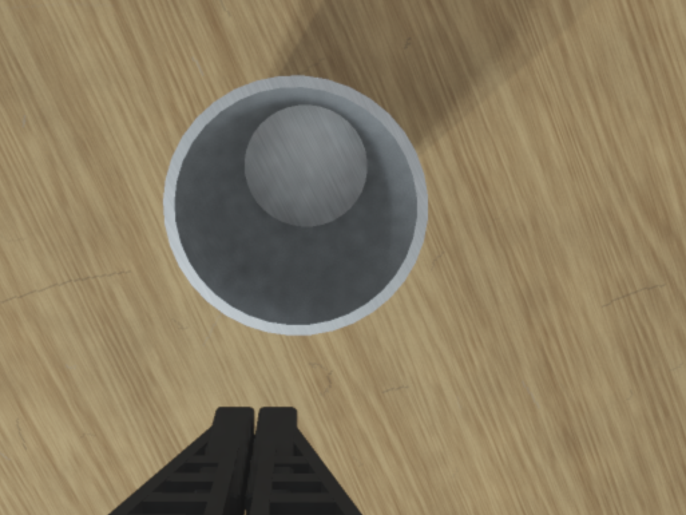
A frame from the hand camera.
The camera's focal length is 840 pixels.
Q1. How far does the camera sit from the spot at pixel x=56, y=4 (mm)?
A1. 292 millimeters

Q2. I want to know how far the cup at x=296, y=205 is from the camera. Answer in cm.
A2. 30.7 centimeters

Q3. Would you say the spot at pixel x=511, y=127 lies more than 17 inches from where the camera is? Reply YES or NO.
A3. NO

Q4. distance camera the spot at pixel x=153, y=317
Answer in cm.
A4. 32.2 centimeters

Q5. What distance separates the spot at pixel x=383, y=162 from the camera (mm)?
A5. 269 millimeters

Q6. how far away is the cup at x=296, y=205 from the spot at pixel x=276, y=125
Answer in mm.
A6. 30 millimeters

